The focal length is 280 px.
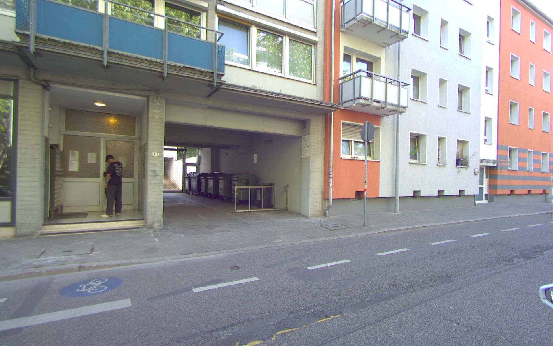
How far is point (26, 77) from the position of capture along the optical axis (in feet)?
20.1

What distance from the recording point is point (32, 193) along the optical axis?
6.24 m

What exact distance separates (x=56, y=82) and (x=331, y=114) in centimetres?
797

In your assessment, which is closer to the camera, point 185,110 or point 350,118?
point 185,110

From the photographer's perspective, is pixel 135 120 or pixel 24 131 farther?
pixel 135 120

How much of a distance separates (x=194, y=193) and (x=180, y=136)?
6.20 metres

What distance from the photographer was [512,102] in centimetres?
1814

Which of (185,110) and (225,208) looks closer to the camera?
(185,110)

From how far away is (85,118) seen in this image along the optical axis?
28.9 feet

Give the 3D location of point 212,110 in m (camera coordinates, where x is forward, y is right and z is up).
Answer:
(8.79, -2.05, 1.93)

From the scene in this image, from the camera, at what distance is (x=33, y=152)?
6251 millimetres

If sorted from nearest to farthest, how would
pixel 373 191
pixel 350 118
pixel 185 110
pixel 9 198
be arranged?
pixel 9 198 < pixel 185 110 < pixel 350 118 < pixel 373 191

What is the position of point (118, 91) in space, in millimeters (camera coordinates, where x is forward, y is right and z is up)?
(7302, -4123, 2059)

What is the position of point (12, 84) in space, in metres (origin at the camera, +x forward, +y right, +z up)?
(6.14, -5.77, 1.87)

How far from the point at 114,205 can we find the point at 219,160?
1086 centimetres

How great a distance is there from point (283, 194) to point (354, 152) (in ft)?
11.0

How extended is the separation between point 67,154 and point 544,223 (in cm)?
1592

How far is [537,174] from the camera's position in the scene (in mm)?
19995

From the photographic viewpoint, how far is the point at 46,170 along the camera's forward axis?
693cm

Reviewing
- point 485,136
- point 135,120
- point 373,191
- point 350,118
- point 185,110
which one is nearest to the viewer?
point 185,110

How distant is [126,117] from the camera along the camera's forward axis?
9.36 m

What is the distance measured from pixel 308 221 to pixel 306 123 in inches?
133

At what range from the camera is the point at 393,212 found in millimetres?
11453
